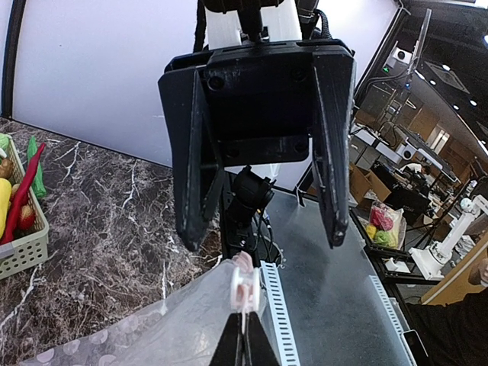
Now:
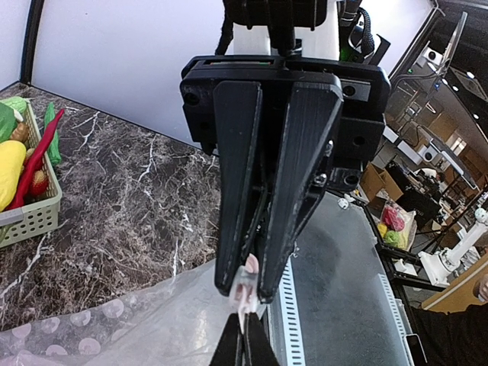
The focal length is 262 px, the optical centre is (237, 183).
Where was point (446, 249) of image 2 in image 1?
[436, 243]
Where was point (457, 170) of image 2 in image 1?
[436, 165]
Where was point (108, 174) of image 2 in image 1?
[93, 204]
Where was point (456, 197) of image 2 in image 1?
[445, 188]
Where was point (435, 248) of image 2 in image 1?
[429, 241]
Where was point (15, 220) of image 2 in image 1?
[7, 255]
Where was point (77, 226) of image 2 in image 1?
[66, 256]
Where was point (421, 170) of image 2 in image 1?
[406, 166]
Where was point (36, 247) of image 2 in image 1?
[29, 279]
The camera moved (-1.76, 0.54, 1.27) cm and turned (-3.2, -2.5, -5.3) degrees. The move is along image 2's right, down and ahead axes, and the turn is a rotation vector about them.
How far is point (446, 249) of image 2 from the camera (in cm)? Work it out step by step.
Same point in image 1: (436, 243)
Lens distortion: too large to triangulate
Depth ~ 73.1 cm
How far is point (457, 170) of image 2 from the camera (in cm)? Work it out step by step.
Same point in image 1: (436, 165)
Lens distortion: too large to triangulate
Depth ~ 46.1 cm
